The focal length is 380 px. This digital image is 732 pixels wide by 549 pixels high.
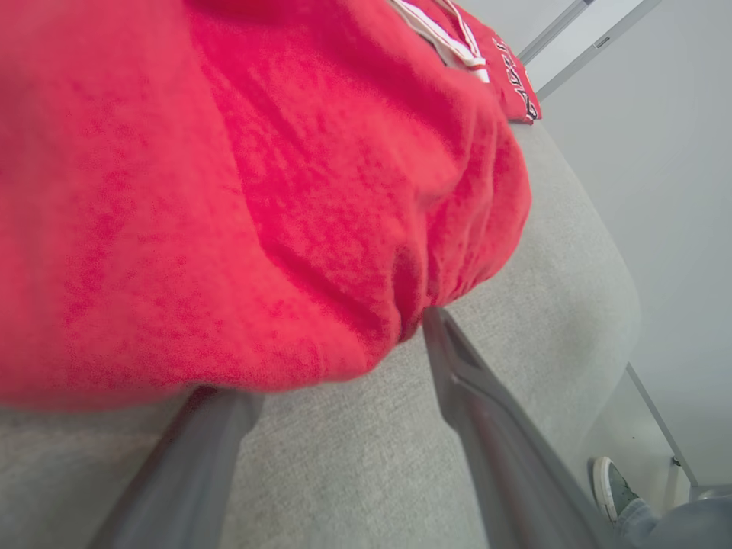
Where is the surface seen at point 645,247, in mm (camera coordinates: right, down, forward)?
(725, -70, 985)

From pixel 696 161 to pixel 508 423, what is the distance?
117.7 cm

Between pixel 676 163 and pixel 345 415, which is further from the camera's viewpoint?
pixel 676 163

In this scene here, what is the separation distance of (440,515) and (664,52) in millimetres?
1212

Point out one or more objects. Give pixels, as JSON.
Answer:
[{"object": "garment", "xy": [173, 191]}]

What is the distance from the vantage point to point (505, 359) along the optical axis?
20.5 cm

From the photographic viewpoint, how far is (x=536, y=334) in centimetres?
23.7

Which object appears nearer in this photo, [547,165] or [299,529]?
[299,529]

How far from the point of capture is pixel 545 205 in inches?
13.78

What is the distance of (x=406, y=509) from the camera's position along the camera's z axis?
138 mm

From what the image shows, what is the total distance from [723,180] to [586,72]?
0.44m

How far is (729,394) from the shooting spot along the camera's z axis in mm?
845

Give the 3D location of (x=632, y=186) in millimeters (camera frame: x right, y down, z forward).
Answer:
(706, -233, 1001)

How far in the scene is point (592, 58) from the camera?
1.01 metres

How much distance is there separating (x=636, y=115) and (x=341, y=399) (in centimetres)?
118.0

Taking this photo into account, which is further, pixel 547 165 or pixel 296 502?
pixel 547 165

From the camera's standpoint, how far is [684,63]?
879 mm

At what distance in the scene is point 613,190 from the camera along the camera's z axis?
1033mm
